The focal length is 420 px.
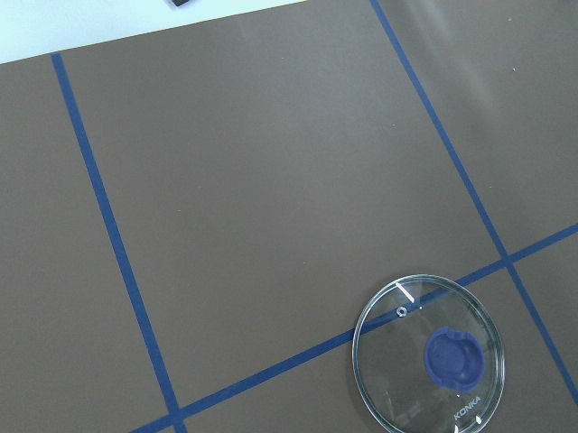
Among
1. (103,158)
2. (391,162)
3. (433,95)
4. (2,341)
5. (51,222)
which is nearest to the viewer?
(2,341)

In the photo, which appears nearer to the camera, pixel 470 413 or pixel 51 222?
pixel 51 222

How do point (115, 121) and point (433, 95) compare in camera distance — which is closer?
point (115, 121)

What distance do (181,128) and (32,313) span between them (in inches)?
9.27

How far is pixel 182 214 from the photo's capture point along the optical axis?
43.9 centimetres

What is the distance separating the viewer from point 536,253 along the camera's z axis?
20.15 inches

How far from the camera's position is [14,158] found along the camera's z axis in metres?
0.421

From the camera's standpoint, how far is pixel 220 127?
0.473 meters

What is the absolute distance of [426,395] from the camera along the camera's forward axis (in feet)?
1.444

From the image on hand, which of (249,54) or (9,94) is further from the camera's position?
(249,54)

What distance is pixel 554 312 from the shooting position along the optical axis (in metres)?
0.495

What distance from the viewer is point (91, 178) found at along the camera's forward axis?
0.431 metres

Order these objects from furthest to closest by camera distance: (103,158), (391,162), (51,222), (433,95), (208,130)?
(433,95) > (391,162) > (208,130) > (103,158) > (51,222)

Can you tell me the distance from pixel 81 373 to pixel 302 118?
35.0 cm

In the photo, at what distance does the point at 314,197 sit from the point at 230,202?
9.5 cm

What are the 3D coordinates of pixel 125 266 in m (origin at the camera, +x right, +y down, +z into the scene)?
(-0.161, 0.048, 0.415)

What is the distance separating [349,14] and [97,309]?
468 millimetres

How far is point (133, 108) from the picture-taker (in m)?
0.459

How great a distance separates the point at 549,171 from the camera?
548 mm

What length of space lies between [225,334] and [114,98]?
28.0 centimetres

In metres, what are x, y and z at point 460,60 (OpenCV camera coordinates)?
(0.232, -0.214, 0.568)

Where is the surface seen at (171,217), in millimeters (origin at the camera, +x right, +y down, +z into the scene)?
(-123, 0, 436)

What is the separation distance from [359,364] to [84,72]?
0.432m
